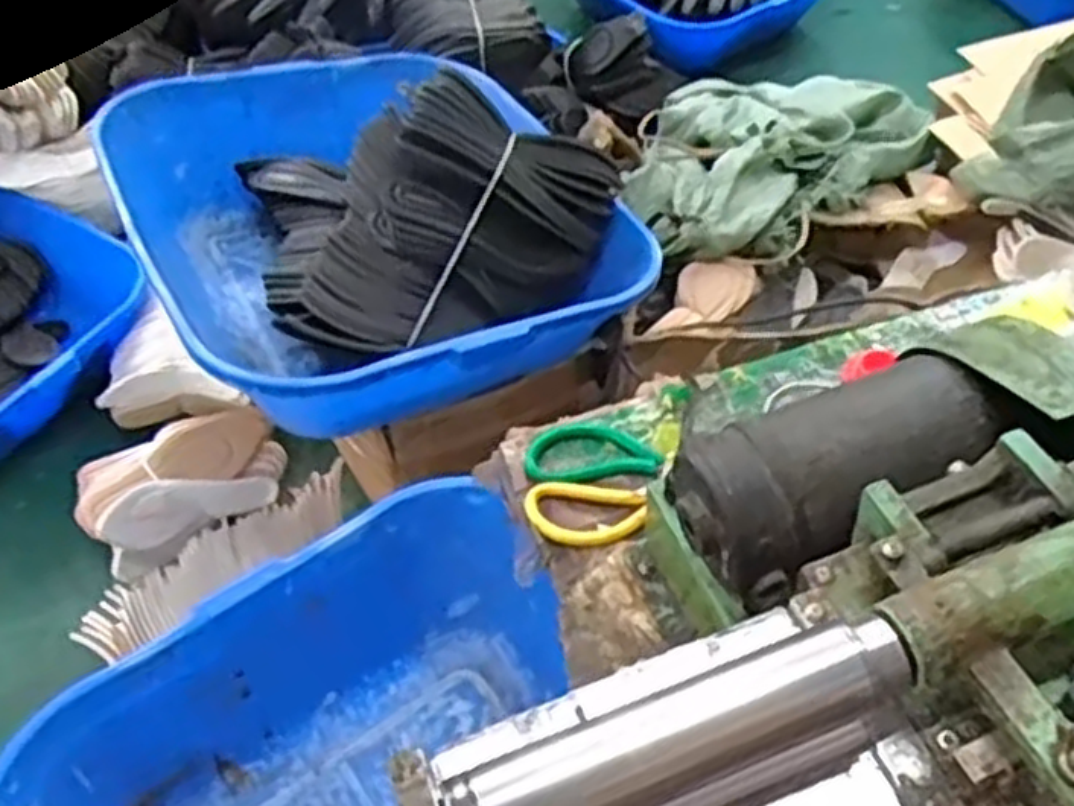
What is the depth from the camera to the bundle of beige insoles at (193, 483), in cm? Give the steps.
Edge pixels: (81, 529), (273, 427)
Actual size across the view ≈ 27.9 cm
Apparent size = √((273 − 81)² + (529 − 427)²) = 217 px
Focal length ≈ 1030 px
Distance from the camera = focal length × actual size ÷ apparent size = 1030 × 27.9 ÷ 217 = 132.4 cm
